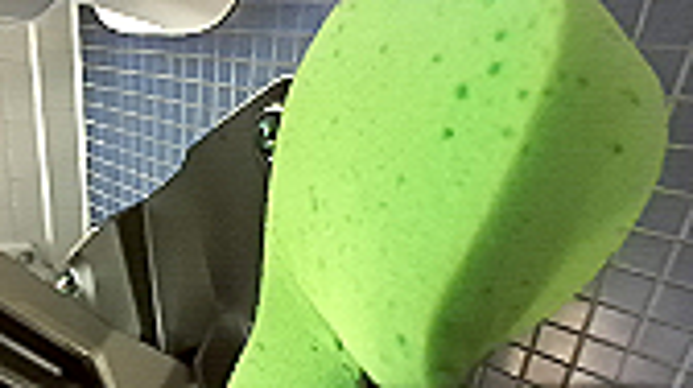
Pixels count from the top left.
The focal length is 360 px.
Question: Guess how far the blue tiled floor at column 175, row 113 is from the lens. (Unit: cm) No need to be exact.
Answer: It's roughly 84 cm from the lens.

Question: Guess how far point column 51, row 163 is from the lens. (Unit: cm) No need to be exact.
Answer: It's roughly 105 cm from the lens.

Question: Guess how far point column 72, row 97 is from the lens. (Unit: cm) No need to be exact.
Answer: It's roughly 105 cm from the lens.

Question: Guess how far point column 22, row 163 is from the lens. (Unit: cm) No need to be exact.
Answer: It's roughly 100 cm from the lens.

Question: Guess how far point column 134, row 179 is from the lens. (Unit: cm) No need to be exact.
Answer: It's roughly 100 cm from the lens.

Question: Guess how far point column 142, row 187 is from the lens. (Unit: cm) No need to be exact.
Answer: It's roughly 98 cm from the lens.

